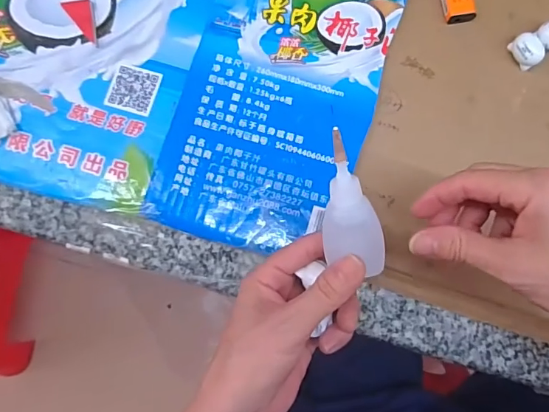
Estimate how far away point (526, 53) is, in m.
0.35
